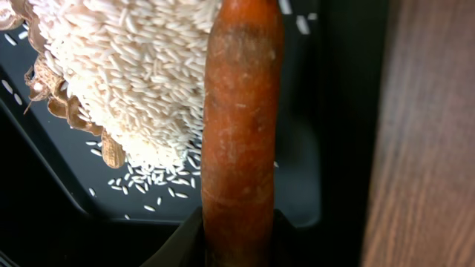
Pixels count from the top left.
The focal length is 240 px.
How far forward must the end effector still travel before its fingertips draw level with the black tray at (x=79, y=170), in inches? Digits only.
2.1
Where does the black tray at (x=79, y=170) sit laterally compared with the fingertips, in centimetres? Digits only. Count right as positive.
-9.8
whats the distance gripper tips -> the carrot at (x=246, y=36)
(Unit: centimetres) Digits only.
6.8
